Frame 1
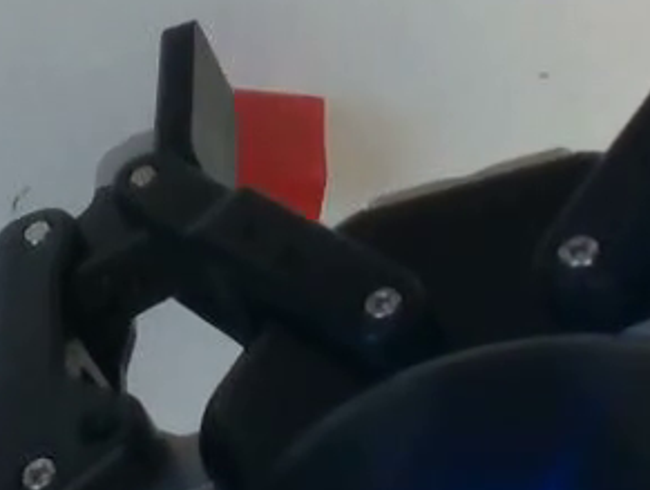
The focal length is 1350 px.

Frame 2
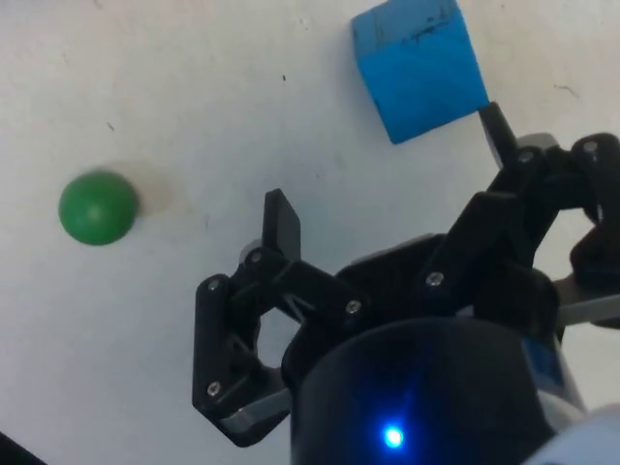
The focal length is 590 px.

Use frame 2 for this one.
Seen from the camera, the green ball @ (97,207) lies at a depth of 33.5 centimeters.
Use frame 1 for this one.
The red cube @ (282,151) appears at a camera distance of 51.2 centimeters.
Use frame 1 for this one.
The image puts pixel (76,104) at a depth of 54.2 centimeters.
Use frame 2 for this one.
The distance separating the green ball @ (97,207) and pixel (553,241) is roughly 28.9 centimeters.
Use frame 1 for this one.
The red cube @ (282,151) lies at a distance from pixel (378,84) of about 5.4 centimeters.
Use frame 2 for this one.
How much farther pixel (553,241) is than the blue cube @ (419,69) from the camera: 12.9 centimeters.
